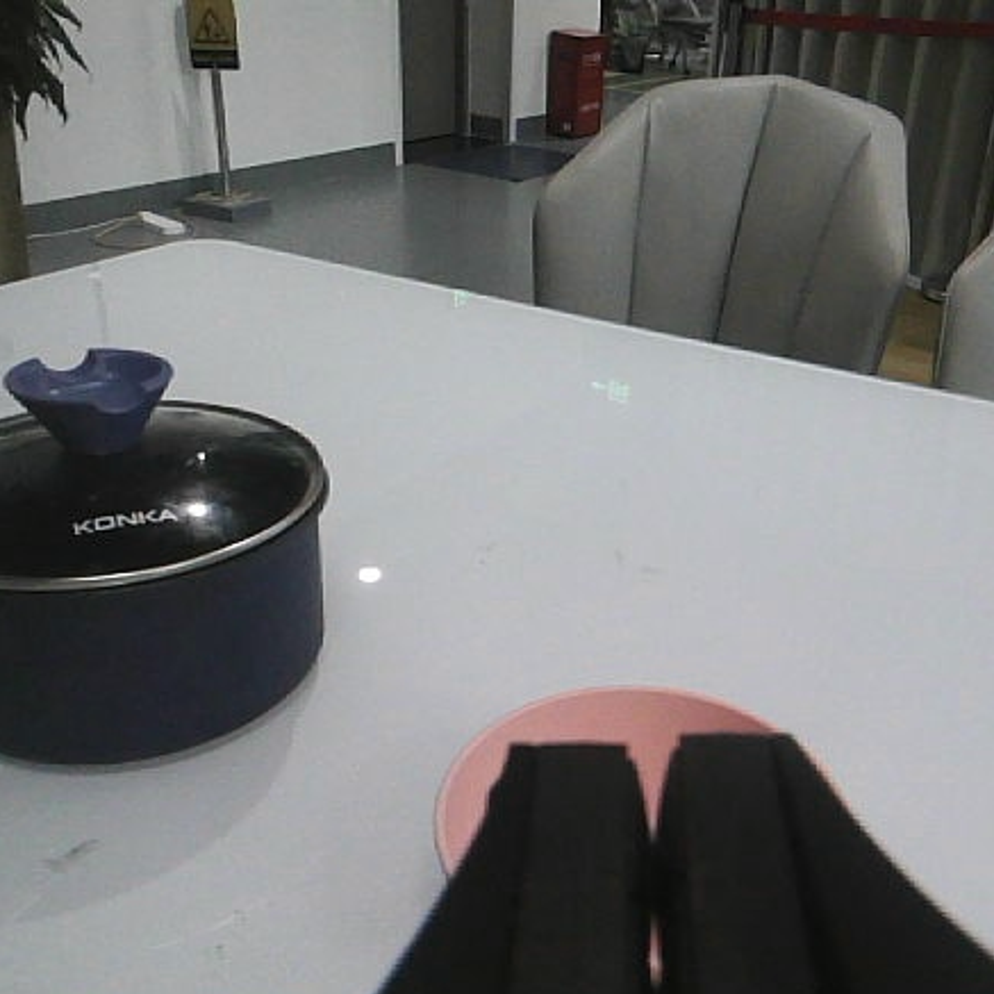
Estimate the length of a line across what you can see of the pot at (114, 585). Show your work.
Physical size ≈ 16.6 cm
Edge pixels: (116, 351), (116, 760)
Size in pixels = 760 - 351 = 409 px
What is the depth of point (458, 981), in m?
0.077
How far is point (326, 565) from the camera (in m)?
0.602
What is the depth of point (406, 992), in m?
0.076
